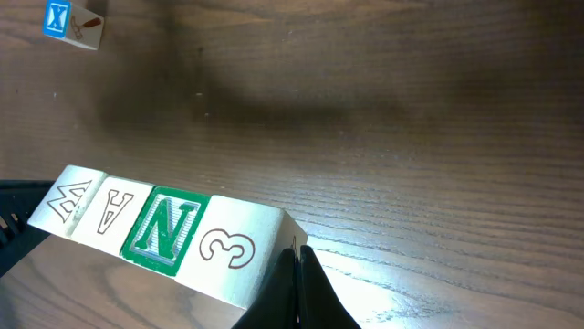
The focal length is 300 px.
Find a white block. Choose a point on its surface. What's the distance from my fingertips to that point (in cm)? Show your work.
Where the fingertips would meet: at (288, 272), depth ≈ 9.5 cm
White block: at (102, 231), depth ≈ 10.6 cm
Ahead = object depth - fingertip depth = 10.6 - 9.5 = 1.1 cm
Right of the fingertips ≈ -6.7 cm
Down from the fingertips ≈ -1.0 cm
Distance = √(ahead² + right² + down²) = √(1.1² + (-6.7)² + (-1.0)²) = 6.9 cm
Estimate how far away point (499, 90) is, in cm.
16.5
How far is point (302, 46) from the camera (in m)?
0.203
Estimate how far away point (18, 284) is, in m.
0.315
